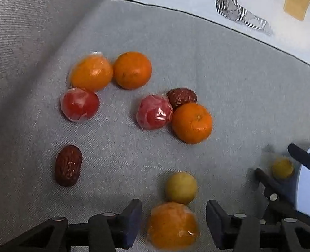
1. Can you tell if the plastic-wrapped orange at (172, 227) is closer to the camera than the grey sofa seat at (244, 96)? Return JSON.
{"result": true}
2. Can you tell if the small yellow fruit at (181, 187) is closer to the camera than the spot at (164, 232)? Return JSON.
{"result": false}
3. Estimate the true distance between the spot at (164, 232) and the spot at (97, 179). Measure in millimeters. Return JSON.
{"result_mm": 78}
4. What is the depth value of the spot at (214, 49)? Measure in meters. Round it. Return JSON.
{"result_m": 0.30}
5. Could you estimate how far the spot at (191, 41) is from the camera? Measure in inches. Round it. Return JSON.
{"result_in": 12}
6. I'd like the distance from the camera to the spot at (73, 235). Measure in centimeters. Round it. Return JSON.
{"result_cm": 8}
